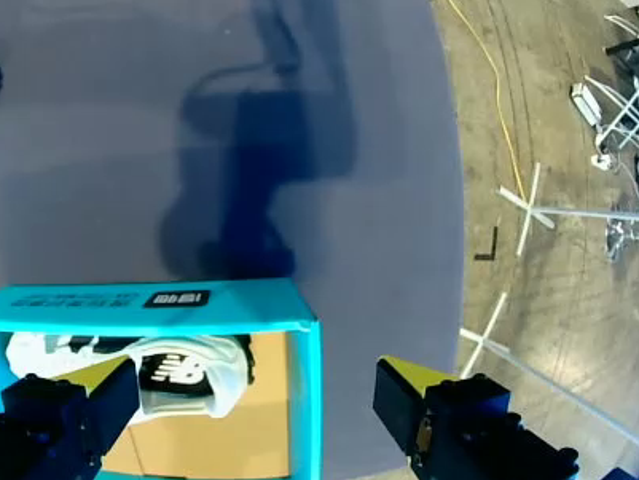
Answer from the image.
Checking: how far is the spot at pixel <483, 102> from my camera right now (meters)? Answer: 1.311 meters, roughly.
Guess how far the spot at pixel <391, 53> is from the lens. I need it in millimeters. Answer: 372 millimeters from the camera.
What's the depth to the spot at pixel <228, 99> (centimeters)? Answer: Roughly 33.4 centimeters.
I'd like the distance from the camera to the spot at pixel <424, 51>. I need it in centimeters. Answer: About 38.2 centimeters.
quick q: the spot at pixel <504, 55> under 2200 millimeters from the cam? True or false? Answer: True
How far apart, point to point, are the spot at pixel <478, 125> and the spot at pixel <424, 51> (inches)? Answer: Straight line: 44.1 inches.
